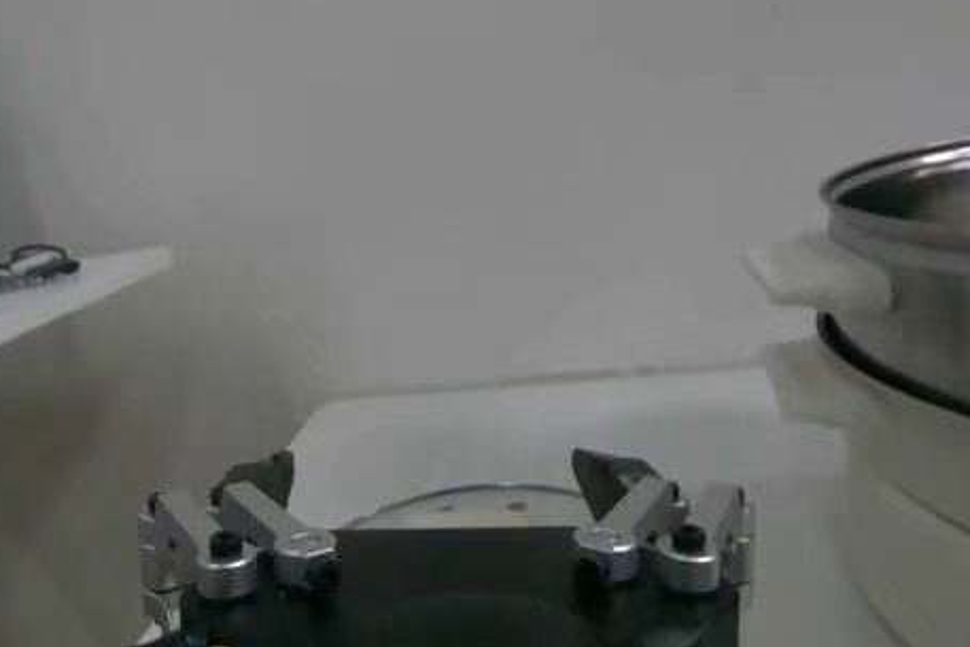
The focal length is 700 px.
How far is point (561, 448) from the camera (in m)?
0.589
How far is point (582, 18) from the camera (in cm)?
62.7
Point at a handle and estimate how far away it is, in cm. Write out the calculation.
Position in the image: (809, 272)
Endpoints: (745, 262), (890, 280)
Span in pixels = √((890 − 745)² + (280 − 262)²) = 146 px
True span ≈ 6.9 cm
Depth = focal length × true span / span in pixels = 700 × 6.9 / 146 = 33.1 cm
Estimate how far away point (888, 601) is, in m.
0.336
